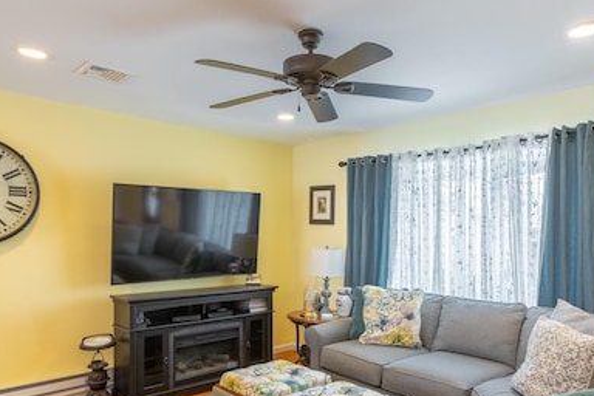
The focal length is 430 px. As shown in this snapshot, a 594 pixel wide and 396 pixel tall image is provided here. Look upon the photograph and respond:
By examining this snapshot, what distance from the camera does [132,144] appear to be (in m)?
4.17

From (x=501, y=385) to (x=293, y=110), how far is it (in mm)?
2666

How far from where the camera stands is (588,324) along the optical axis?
2275 millimetres

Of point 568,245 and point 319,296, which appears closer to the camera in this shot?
point 568,245

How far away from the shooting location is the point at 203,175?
4.64 metres

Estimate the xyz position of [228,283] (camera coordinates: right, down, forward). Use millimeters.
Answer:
(-748, 960, 4710)

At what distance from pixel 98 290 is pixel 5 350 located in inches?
31.3

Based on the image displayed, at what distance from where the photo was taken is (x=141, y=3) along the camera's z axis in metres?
2.20

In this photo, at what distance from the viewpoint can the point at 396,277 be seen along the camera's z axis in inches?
163

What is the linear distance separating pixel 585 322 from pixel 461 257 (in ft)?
4.44

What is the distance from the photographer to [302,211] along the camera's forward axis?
5.25 m

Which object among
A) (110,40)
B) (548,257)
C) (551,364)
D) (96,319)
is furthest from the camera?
(96,319)

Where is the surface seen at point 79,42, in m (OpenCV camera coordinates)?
(-1.23, -0.87, 2.63)

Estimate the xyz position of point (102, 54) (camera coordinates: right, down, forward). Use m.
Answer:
(-1.17, -0.85, 2.79)

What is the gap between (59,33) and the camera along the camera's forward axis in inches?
99.0

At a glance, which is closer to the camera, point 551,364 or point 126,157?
point 551,364

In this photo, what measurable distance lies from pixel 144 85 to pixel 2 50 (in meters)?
0.85

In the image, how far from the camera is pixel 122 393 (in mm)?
3545

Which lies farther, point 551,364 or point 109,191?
point 109,191

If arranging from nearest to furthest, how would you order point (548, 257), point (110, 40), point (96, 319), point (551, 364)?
1. point (551, 364)
2. point (110, 40)
3. point (548, 257)
4. point (96, 319)

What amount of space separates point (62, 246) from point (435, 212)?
3.24m

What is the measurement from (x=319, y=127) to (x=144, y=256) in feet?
6.88

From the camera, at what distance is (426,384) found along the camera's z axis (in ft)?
8.62
